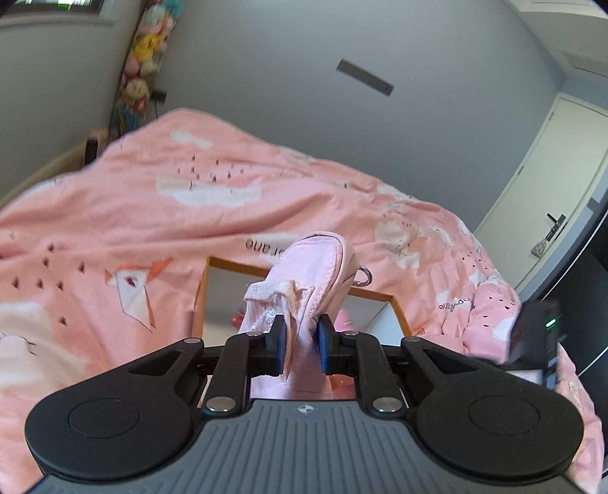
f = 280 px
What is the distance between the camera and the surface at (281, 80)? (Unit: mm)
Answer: 1669 millimeters
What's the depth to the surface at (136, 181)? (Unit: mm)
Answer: 460 millimeters
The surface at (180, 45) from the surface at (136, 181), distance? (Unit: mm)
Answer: 1705 millimeters
